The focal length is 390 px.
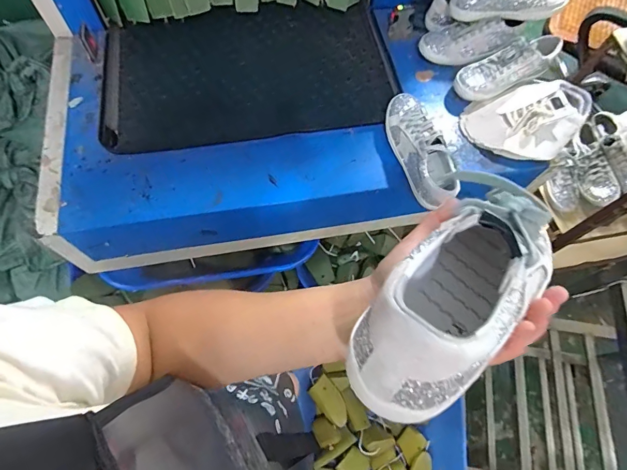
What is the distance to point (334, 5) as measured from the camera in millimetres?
943

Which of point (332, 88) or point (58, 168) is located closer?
point (58, 168)

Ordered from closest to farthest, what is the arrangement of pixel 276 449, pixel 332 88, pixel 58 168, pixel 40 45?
1. pixel 276 449
2. pixel 58 168
3. pixel 332 88
4. pixel 40 45

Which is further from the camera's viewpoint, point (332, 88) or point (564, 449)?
point (564, 449)

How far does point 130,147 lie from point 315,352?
2.167 ft

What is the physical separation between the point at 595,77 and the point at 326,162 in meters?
1.753

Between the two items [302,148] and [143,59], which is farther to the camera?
[143,59]

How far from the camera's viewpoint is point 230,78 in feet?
2.874

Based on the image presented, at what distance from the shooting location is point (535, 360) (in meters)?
1.297

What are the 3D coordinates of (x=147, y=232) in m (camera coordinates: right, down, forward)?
(-0.320, -0.005, 0.754)

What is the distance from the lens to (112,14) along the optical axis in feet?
2.914

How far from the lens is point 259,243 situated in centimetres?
89.9

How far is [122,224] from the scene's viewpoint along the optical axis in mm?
717

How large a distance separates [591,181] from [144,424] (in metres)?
1.204

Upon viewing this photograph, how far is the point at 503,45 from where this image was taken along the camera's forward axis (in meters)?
0.850

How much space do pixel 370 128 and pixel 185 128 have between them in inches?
15.20

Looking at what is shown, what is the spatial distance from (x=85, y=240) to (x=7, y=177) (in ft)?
2.339

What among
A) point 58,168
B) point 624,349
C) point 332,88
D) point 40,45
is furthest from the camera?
point 40,45

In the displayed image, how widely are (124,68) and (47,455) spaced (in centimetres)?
88.7

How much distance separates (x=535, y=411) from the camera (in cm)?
127.2

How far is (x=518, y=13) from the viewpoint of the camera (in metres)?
0.827

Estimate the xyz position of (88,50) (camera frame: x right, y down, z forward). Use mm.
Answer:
(-491, -402, 853)

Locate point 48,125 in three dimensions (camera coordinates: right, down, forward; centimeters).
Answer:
(-53.7, -22.3, 79.4)
